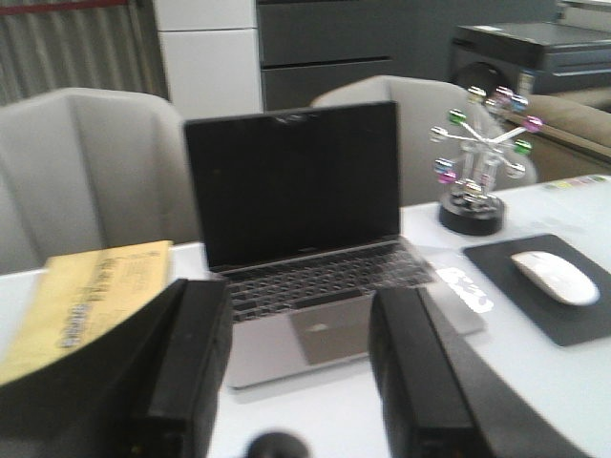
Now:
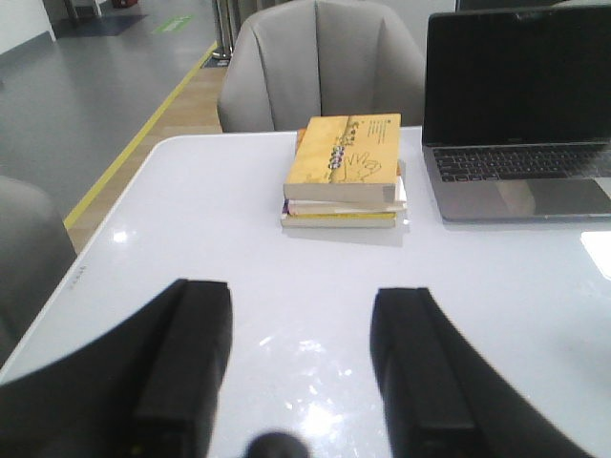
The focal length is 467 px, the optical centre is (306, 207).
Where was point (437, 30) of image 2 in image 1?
[195, 137]
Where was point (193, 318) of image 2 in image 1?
on the gripper
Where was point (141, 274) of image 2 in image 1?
out of view
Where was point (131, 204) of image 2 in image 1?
out of view
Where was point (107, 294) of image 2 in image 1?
out of view
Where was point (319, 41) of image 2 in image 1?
[82, 142]
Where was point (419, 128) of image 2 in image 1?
[201, 246]
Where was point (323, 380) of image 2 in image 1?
out of view
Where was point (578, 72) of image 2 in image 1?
[355, 174]
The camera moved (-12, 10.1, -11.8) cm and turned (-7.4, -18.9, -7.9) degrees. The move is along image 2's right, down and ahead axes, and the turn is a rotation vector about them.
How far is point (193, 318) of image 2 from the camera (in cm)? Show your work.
Same point in image 1: it moves with the camera, so can't triangulate
Depth by eye ~ 9.8 cm
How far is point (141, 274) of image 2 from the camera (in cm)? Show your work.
Same point in image 1: out of view, so can't triangulate
Depth by eye ~ 57.6 cm
